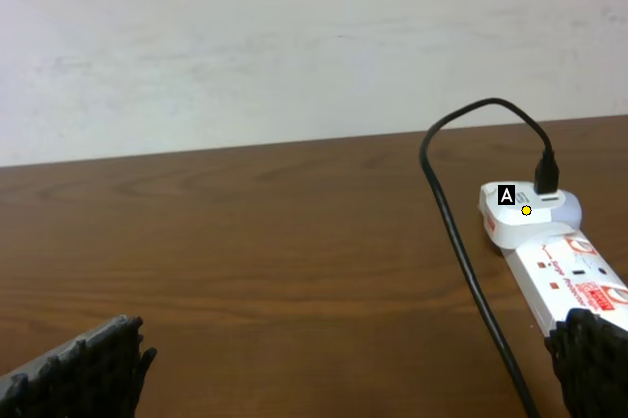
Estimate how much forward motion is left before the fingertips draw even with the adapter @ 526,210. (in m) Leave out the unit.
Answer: 0.224
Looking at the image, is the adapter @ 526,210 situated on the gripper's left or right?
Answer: right
